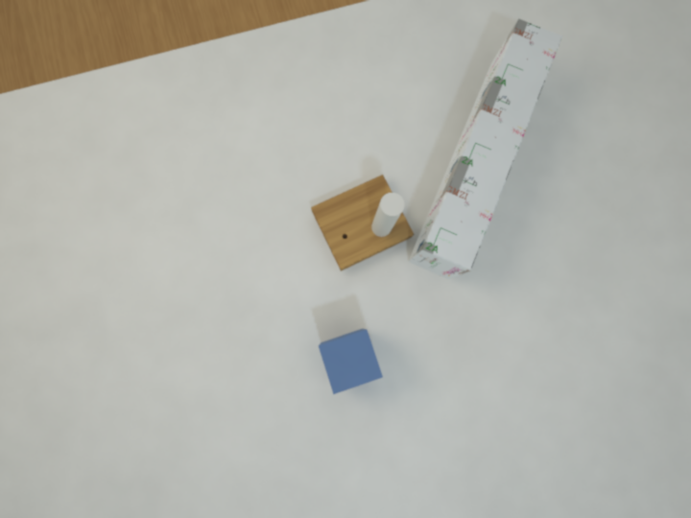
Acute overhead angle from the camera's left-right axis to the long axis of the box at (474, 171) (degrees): 66°
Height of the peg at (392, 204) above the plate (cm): 7 cm
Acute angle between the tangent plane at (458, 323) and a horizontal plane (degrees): 0°
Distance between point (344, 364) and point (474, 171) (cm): 17 cm
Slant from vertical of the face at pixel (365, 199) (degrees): 90°
